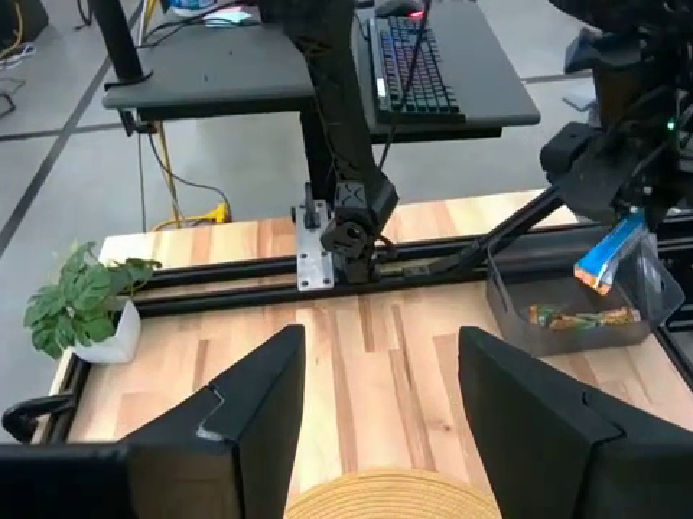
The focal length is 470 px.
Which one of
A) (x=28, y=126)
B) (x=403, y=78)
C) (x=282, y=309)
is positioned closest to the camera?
(x=282, y=309)

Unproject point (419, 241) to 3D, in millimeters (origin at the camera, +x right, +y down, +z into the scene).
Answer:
(108, -27, 699)

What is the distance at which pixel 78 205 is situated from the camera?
7.244 ft

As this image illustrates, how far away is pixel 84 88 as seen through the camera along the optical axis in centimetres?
307.1

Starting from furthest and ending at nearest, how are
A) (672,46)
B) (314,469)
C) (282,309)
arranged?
(282,309)
(314,469)
(672,46)

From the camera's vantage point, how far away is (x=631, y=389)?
53.9cm

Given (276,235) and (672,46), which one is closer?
(672,46)

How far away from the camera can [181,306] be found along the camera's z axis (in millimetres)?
647

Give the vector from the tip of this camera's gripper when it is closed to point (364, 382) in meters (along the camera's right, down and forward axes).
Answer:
(0.013, 0.129, 0.454)

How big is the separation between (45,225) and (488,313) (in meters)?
2.19

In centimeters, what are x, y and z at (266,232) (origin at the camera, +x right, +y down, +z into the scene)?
(-12.9, -4.3, 75.1)

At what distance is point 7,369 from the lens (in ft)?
5.20

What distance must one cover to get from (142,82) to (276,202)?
1.27 metres

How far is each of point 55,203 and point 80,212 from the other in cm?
18.0

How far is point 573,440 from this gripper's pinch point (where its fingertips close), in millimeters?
53

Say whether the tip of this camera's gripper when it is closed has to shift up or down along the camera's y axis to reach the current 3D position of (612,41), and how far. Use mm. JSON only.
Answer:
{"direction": "up", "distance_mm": 183}

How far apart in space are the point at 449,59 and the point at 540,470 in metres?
1.03

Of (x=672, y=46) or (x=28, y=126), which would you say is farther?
(x=28, y=126)

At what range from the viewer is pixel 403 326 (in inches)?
24.28

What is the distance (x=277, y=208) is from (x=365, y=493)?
67.28 inches

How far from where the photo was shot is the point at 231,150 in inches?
95.55

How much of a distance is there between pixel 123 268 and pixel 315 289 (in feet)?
0.81

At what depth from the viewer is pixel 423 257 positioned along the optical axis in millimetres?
687

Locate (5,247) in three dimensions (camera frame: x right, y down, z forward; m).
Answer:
(-1.518, -0.054, 2.033)

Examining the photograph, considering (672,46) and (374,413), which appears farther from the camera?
(374,413)

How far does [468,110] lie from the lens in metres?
0.85

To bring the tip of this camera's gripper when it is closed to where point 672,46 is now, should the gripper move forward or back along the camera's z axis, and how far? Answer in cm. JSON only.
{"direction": "forward", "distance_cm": 22.4}
